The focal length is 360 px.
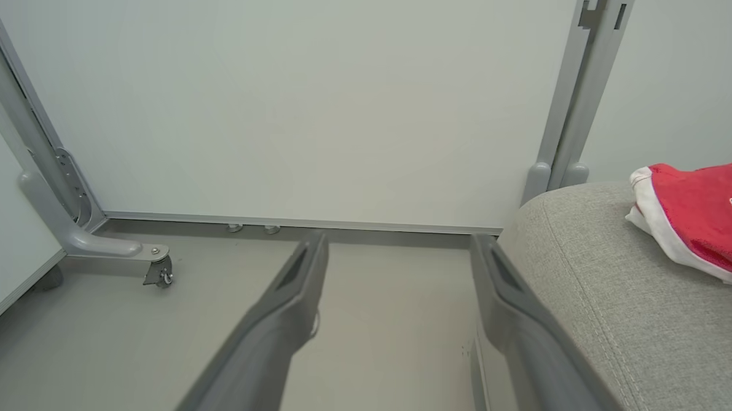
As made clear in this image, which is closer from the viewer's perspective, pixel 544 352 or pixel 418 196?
pixel 544 352

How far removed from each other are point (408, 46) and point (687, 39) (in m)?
0.42

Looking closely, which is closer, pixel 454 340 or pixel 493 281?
pixel 493 281

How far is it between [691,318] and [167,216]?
0.90 meters

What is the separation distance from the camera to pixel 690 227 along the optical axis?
9.55 inches

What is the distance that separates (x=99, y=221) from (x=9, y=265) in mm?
226

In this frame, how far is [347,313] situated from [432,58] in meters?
0.47

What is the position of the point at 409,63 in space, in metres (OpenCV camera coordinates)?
(0.071, -0.230, 0.584)

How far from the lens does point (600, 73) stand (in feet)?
1.83

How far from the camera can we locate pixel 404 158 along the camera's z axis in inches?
26.67

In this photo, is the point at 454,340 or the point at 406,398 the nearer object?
the point at 406,398

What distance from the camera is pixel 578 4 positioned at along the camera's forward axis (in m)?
0.51

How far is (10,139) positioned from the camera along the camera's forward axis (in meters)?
0.62

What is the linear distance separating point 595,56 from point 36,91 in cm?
99.8

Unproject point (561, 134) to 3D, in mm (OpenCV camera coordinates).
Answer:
(350, -127, 628)

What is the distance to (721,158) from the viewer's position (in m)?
0.60

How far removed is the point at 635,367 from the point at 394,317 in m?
0.47

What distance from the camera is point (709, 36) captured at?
0.50 metres

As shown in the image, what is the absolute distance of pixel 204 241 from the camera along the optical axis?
867mm

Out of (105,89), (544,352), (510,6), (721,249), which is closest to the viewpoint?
(544,352)

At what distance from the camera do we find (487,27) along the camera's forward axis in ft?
1.77

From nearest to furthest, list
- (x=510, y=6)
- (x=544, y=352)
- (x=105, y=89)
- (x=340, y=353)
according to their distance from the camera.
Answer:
(x=544, y=352) → (x=510, y=6) → (x=340, y=353) → (x=105, y=89)

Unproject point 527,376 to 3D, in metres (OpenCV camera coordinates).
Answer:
(0.031, 0.033, 0.066)
